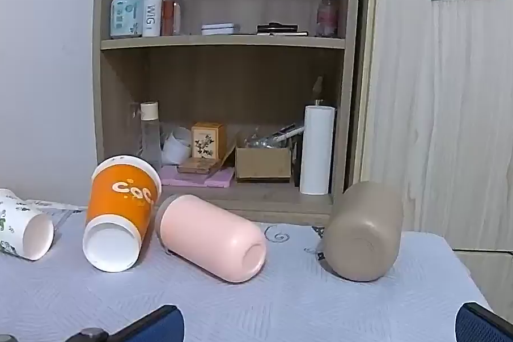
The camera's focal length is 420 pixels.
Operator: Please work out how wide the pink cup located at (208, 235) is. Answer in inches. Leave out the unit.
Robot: 2.3
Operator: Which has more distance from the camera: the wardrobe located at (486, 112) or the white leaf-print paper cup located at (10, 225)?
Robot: wardrobe
